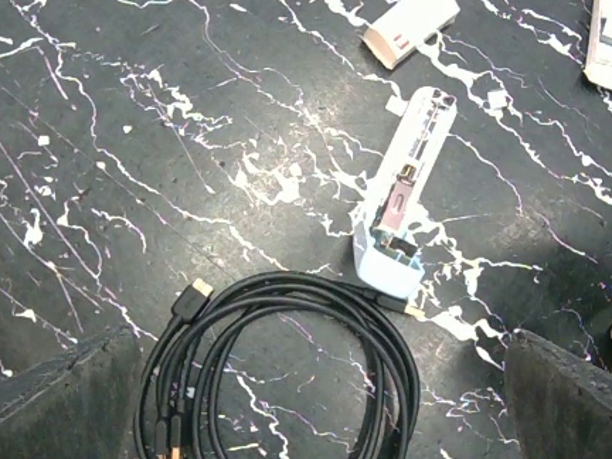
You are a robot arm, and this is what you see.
Note to self: check how much farther the spot at pixel (184, 306) is from the camera than the spot at pixel (9, 401). How much farther the spot at pixel (184, 306) is than the spot at pixel (9, 401) from the camera: 267 millimetres.
quick check: the spot at pixel (60, 386) or the spot at pixel (488, 23) closer to cam? Of the spot at pixel (60, 386) and the spot at pixel (488, 23), the shallower in depth is the spot at pixel (60, 386).
Along the viewing direction, how far away is the spot at pixel (292, 418)? From the lens, the spot at pixel (292, 418) is about 366 millimetres away.
Between the spot at pixel (184, 306) and the spot at pixel (346, 200), what's the distance? The segment joining the spot at pixel (184, 306) and the spot at pixel (346, 200) has a length of 118 millimetres.
